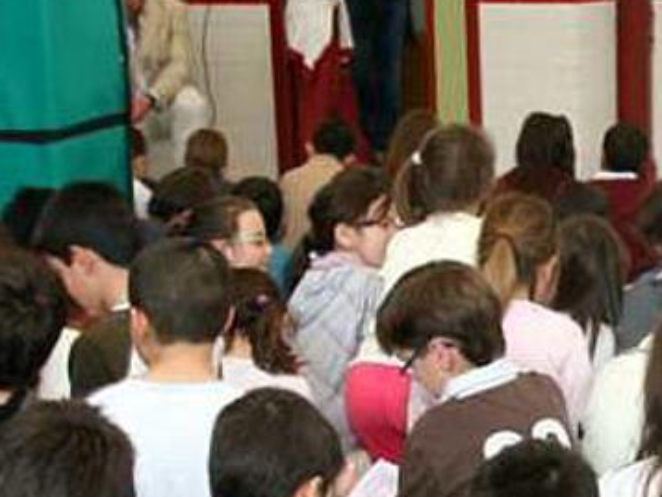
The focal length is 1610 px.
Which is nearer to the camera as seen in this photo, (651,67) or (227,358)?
(227,358)

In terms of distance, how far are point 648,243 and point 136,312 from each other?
1.45m

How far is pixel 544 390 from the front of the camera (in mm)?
2857

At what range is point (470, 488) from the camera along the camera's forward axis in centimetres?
244

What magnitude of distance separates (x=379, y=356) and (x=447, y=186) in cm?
92

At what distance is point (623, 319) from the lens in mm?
3793

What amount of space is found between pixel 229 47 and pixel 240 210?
4.92m

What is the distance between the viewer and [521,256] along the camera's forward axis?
3.56 m

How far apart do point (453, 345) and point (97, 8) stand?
328cm

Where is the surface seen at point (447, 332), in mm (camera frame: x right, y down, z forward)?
(206, 149, 2836)

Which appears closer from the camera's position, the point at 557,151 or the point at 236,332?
the point at 236,332

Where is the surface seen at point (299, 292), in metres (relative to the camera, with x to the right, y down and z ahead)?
(-0.07, 0.10, 3.87)

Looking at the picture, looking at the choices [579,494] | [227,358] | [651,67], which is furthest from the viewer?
[651,67]

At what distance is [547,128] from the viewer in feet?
17.1

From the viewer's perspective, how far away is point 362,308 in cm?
374

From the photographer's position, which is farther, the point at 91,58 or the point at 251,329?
the point at 91,58

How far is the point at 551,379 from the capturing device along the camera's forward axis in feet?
9.86

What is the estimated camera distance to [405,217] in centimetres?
439

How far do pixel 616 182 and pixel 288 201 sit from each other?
112cm

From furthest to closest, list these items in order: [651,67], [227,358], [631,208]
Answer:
1. [651,67]
2. [631,208]
3. [227,358]

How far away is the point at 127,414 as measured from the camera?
8.95 ft

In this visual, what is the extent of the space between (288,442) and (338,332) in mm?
1539

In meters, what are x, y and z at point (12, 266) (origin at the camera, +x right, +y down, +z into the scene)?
(-0.55, 0.03, 2.88)
